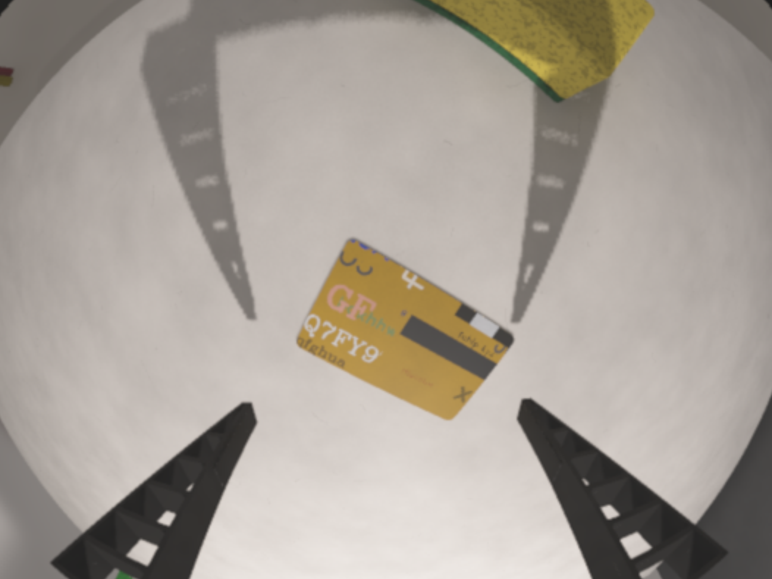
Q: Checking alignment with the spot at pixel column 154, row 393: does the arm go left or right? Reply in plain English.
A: My answer: left.
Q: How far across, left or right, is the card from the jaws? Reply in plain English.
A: 0.7cm right to line up with the card.
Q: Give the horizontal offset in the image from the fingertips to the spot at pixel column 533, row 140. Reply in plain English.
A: Roughly 6.1cm right for the spot at pixel column 533, row 140.
